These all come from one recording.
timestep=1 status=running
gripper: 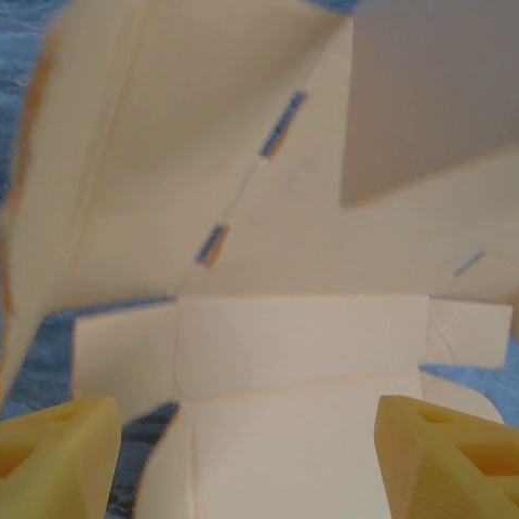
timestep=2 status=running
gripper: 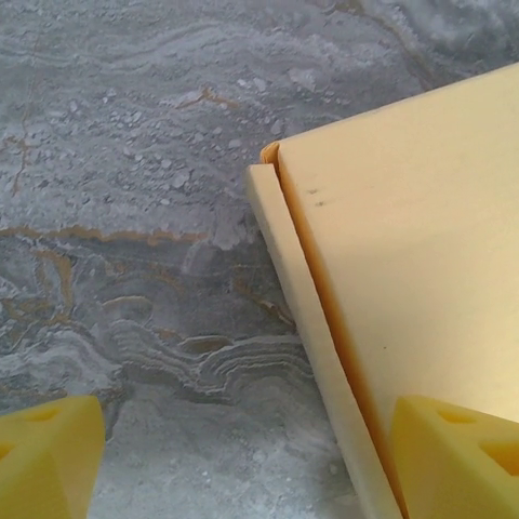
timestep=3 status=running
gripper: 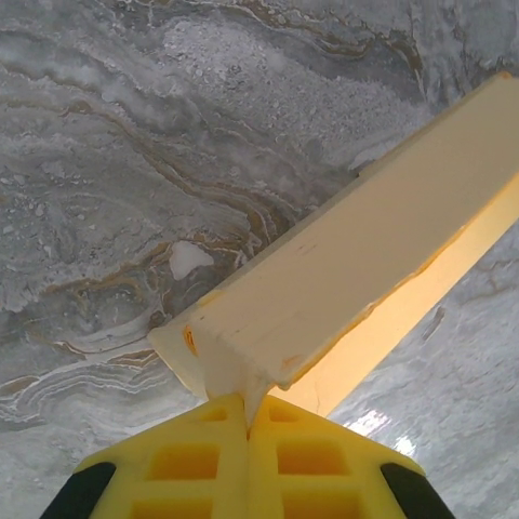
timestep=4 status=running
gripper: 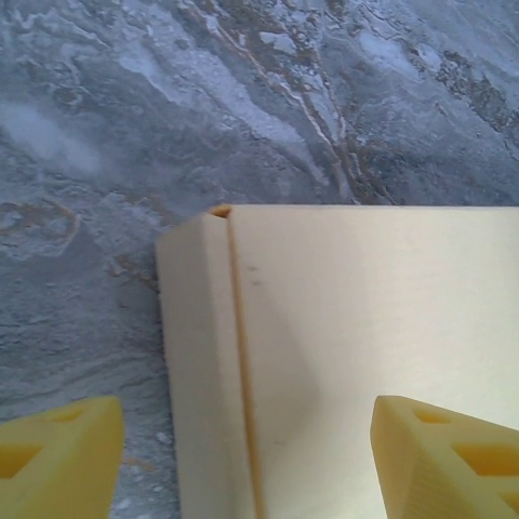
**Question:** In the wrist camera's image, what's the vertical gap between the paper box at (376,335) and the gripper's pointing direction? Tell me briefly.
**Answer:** About 0.4 centimeters up.

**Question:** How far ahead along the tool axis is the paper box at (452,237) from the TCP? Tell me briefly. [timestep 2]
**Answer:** That'd be 3.1 centimeters.

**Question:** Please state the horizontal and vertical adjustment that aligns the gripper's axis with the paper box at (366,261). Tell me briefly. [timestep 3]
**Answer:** 2.6 centimeters to the right and 3.1 centimeters up.

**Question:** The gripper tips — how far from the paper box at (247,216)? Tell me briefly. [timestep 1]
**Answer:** About 5.7 centimeters from the paper box at (247,216).

